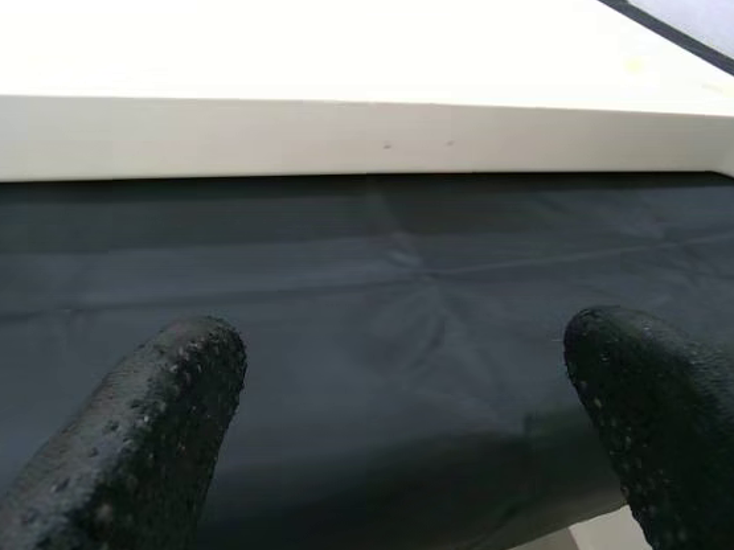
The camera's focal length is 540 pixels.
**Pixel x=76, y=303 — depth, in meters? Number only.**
0.169

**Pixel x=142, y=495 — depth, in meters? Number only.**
0.060

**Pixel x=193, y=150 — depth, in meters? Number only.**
0.219

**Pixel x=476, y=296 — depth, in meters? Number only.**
0.207

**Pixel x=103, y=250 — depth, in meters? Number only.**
0.190

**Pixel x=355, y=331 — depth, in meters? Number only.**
0.182

